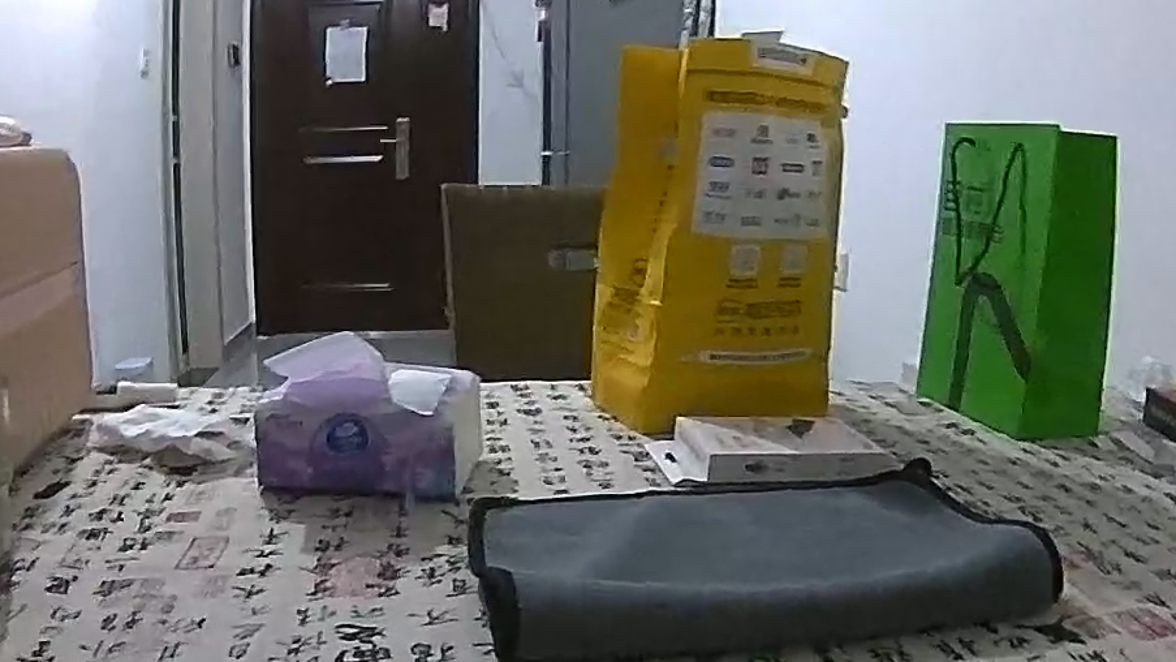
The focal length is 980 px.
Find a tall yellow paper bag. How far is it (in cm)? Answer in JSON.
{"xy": [719, 245], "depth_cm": 70.3}
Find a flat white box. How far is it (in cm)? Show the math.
Location: (784, 450)
Edges: (671, 449), (884, 451)
Apparent size = √((884 − 671)² + (451 − 449)²) = 213 px
Physical size ≈ 15.2 cm
Distance from the camera = focal length × physical size ÷ apparent size = 980 × 15.2 ÷ 213 = 69.9 cm
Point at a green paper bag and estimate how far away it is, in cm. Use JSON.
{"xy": [1019, 278], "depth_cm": 75.2}
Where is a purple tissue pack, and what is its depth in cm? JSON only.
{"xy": [367, 434], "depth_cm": 59.9}
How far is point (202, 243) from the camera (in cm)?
409.9
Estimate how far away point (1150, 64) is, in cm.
102.2
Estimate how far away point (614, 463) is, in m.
0.690
